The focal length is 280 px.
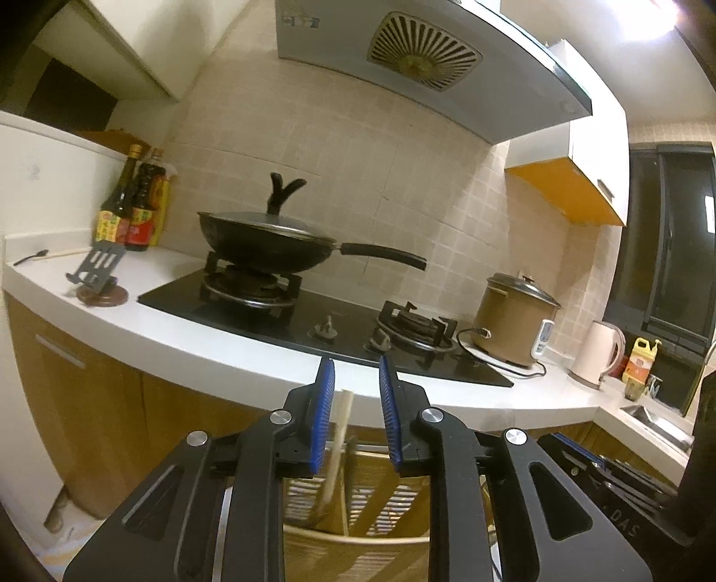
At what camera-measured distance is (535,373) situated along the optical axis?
693mm

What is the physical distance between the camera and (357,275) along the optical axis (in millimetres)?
904

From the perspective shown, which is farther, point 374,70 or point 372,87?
point 372,87

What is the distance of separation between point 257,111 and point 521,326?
105.1 cm

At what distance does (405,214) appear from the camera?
890 mm

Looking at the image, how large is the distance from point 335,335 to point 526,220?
1.018 m

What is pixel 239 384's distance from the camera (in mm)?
287

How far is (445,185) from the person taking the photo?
894 mm

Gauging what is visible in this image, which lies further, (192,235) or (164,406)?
(192,235)

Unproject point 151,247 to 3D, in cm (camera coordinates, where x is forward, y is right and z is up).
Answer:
(66.9, -63.9, 15.2)

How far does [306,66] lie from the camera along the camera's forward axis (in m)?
0.694

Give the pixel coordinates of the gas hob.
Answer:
(313, 323)

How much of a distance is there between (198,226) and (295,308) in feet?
1.591

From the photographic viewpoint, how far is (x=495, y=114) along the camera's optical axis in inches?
27.42

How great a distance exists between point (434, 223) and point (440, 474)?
94.7cm

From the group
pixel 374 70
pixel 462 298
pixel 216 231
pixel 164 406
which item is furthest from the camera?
pixel 462 298

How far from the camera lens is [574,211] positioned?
3.074 feet

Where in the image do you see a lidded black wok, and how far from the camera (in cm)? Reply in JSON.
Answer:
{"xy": [269, 242], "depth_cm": 45.4}

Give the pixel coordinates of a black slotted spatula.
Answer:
[102, 264]

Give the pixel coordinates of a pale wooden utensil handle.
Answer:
(338, 443)

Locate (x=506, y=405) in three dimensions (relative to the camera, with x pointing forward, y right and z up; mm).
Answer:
(406, 260, -190)
